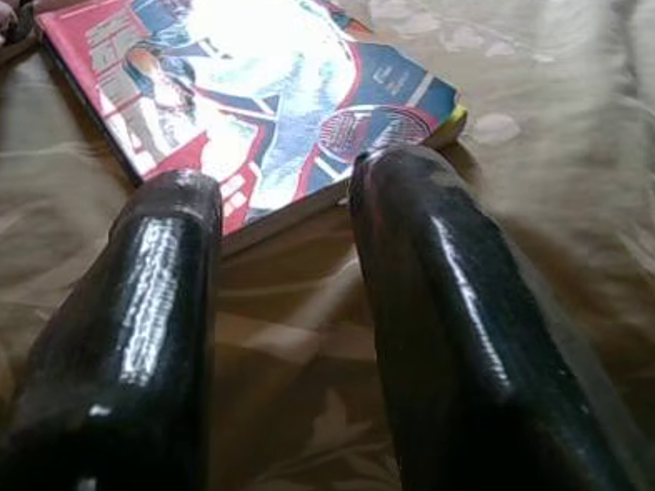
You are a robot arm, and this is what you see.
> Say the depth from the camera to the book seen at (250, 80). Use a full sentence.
In this image, the depth of the book seen at (250, 80) is roughly 33.8 centimetres.
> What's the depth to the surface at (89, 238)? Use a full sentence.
Along the camera's viewing axis, the surface at (89, 238) is 29.2 centimetres out.
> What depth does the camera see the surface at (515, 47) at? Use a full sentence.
In this image, the depth of the surface at (515, 47) is roughly 37.0 centimetres.
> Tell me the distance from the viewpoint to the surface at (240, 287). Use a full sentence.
The camera sees the surface at (240, 287) at a depth of 28.8 centimetres.
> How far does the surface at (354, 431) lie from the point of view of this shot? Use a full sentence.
From the viewpoint of this photo, the surface at (354, 431) is 30.5 centimetres away.
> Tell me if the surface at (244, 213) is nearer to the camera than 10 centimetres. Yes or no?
no
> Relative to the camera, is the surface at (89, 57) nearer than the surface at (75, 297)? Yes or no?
no
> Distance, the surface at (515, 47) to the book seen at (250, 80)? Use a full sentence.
Measured in 3D, the distance from the surface at (515, 47) to the book seen at (250, 80) is 14.9 centimetres.
